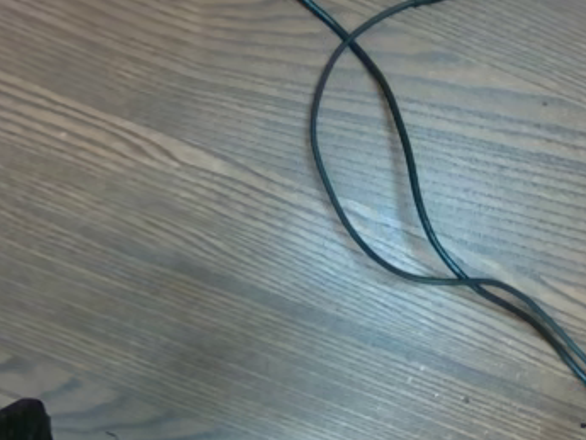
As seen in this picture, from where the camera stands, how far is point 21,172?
1.165 feet

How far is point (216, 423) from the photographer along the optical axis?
346mm

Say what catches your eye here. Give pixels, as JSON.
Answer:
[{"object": "cables", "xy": [326, 184]}]

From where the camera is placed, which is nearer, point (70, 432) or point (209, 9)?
point (70, 432)

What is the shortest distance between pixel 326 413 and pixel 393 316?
7.5 cm

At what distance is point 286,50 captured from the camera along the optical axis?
366 mm

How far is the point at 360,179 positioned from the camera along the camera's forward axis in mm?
361

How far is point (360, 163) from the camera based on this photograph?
361 mm

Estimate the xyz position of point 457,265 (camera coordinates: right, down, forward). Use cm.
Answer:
(10.9, 3.0, 35.8)

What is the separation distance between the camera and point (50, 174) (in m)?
0.36

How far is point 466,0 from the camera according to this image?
37.3 centimetres

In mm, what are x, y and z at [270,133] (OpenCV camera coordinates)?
(-14, -56, 361)

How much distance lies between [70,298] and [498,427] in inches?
11.29

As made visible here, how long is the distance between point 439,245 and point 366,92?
11.2 cm

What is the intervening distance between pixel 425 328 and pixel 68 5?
1.017ft

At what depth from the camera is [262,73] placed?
364 millimetres
